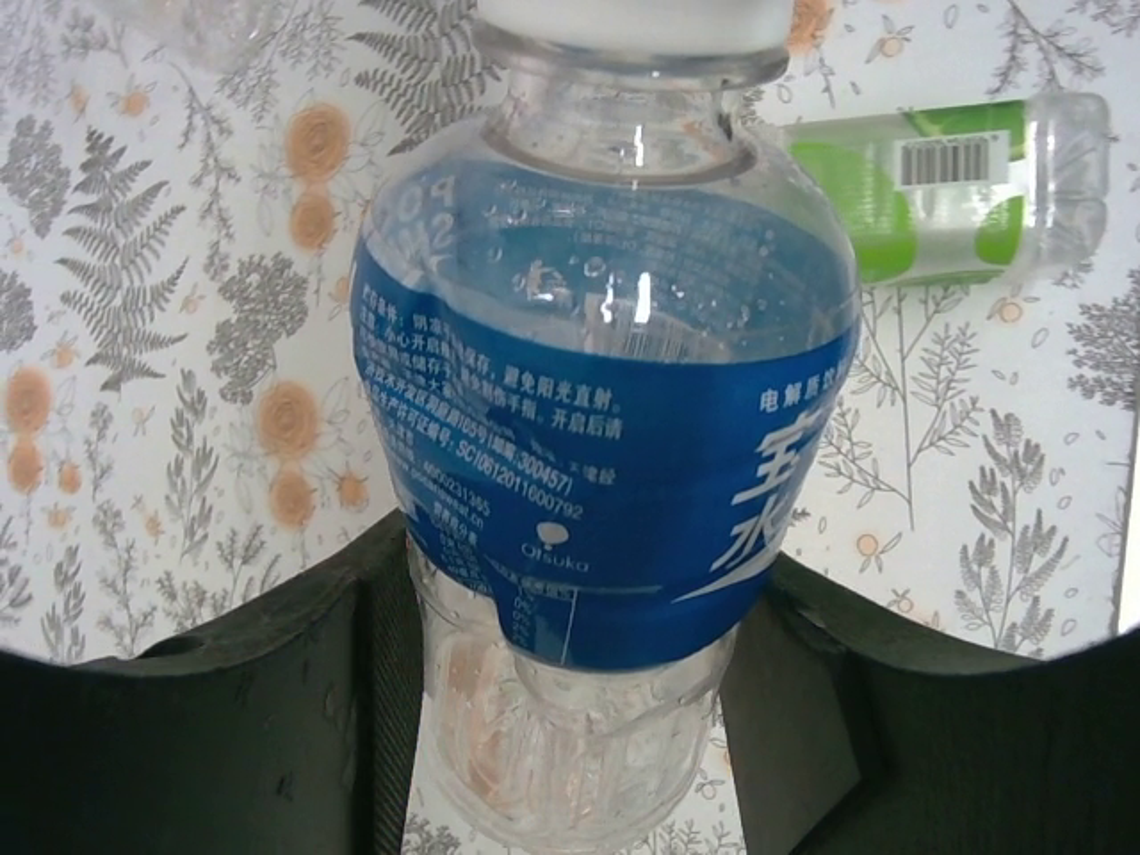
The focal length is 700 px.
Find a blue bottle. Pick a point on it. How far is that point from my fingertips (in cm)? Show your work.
Where the fingertips would meet: pixel (569, 517), depth ≈ 14.9 cm
Blue bottle: pixel (597, 481), depth ≈ 7.0 cm
Ahead = object depth - fingertip depth = 7.0 - 14.9 = -7.9 cm
Right of the fingertips ≈ 0.2 cm
Down from the fingertips ≈ -1.3 cm
Distance = √(ahead² + right² + down²) = √((-7.9)² + 0.2² + (-1.3)²) = 8.0 cm
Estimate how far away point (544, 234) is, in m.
0.07
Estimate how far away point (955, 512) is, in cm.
27.8
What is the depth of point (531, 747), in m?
0.11
